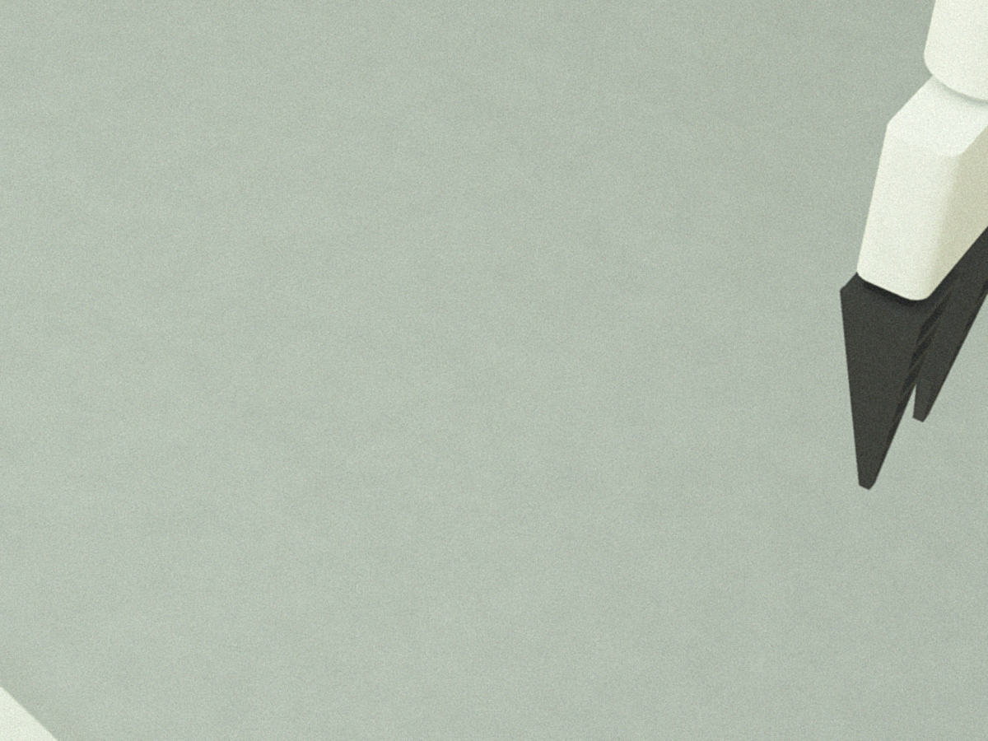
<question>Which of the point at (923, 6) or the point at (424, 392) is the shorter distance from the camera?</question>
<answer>The point at (424, 392)</answer>
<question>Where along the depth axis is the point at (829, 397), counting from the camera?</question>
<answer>About 2.84m</answer>
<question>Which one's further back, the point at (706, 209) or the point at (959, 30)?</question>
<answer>The point at (706, 209)</answer>
